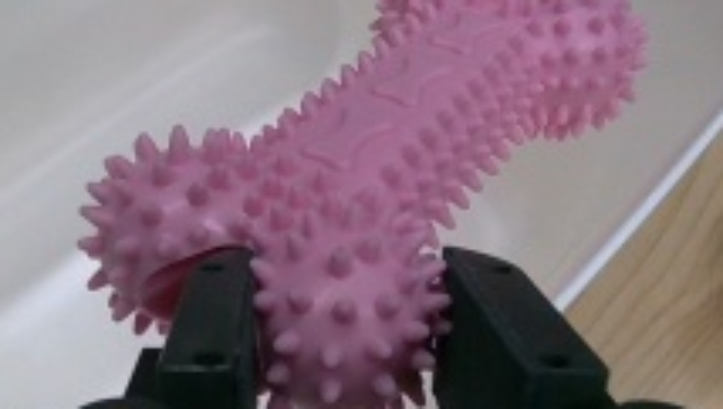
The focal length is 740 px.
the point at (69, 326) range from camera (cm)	25
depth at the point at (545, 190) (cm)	31
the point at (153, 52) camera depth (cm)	29
